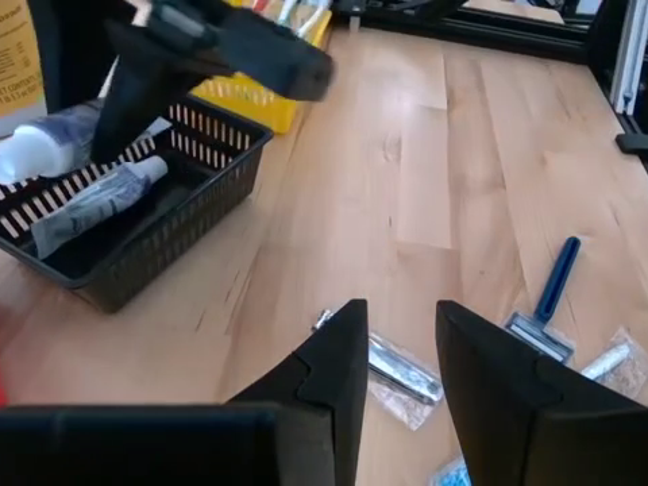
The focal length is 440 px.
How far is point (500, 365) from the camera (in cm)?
7.0
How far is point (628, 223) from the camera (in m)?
0.364
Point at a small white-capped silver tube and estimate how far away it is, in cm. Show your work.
Location: (45, 146)
Opposite edges: (36, 119), (57, 176)
Size in pixels = sqrt((57 - 36)^2 + (176 - 119)^2) = 61 px
Real size ≈ 2.3 cm
Depth = focal length * real size / size in pixels = 440 * 2.3 / 61 = 16.6 cm
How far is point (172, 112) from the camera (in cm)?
31.8
